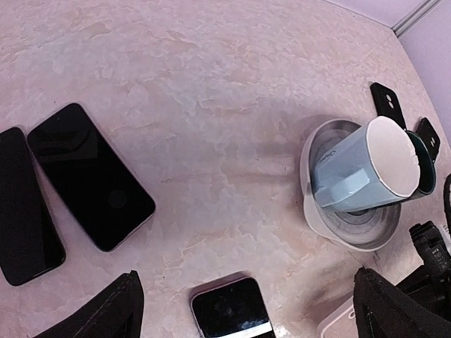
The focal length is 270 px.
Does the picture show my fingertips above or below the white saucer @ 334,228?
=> below
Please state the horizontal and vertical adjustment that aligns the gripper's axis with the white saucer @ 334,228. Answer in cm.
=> right by 10.9 centimeters; down by 12.4 centimeters
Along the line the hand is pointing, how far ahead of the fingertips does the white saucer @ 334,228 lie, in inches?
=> around 6.7 inches
